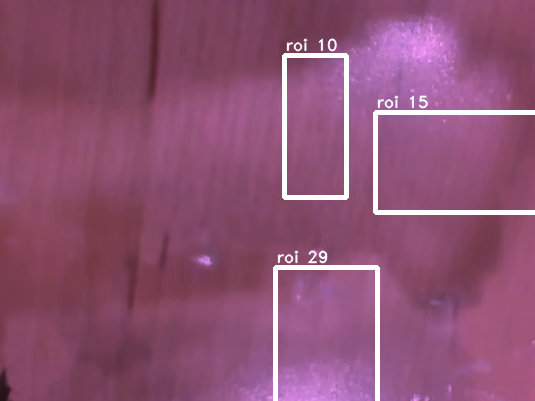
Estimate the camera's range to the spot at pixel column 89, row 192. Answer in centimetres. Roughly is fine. 16cm.
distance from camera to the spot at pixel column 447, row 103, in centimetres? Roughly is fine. 16cm.
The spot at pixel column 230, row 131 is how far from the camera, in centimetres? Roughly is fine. 16cm.
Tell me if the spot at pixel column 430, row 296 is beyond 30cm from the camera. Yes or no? No.
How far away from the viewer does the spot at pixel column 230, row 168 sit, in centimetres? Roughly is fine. 16cm.
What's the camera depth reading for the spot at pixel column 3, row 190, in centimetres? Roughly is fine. 15cm.
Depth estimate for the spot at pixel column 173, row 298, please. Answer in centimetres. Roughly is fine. 16cm.
